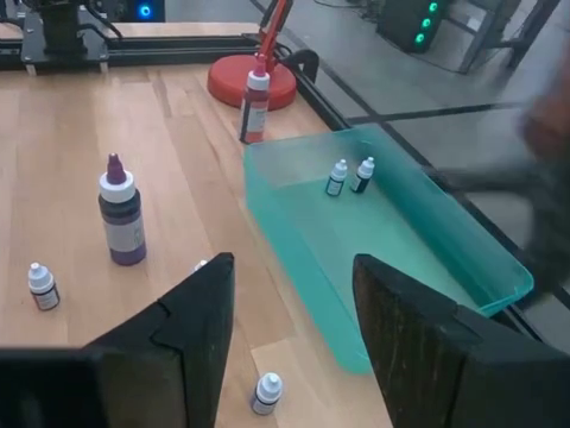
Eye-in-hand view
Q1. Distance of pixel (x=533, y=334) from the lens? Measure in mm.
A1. 379 mm.

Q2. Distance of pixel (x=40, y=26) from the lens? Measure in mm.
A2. 614 mm.

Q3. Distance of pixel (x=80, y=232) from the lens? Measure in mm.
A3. 380 mm.

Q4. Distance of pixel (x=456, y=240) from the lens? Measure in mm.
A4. 419 mm.

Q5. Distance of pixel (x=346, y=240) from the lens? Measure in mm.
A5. 440 mm.

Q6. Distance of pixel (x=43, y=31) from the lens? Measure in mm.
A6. 555 mm.

